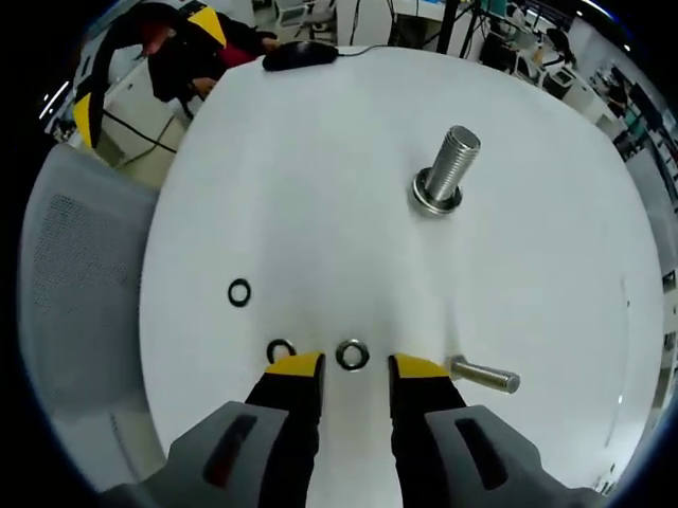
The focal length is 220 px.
Prompt: Depth reading at the large bolt at x=444, y=168, in centimeters?
Response: approximately 10.9 cm

Prompt: Tell me the distance from the viewpoint to the spot at pixel x=324, y=142. Give it in centimeters.
Response: approximately 17.2 cm

Prompt: Say how far the spot at pixel x=324, y=142 is from the large bolt at x=444, y=168. Give it in centimeters.
Response: approximately 10.8 cm

Prompt: Please compute the straight-line distance between the spot at pixel x=499, y=166 and the spot at pixel x=402, y=171. Give it in centimeters.
Response: approximately 10.5 cm

